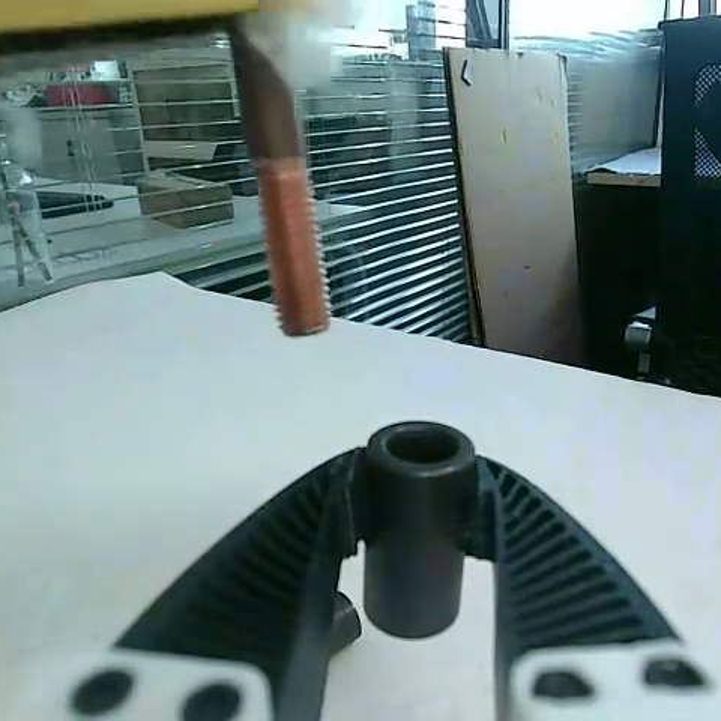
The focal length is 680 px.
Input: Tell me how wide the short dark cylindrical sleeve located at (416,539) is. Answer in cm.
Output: 1.7cm
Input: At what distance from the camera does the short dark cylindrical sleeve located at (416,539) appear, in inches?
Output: 4.7in
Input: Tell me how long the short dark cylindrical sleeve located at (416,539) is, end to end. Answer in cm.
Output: 4.1cm
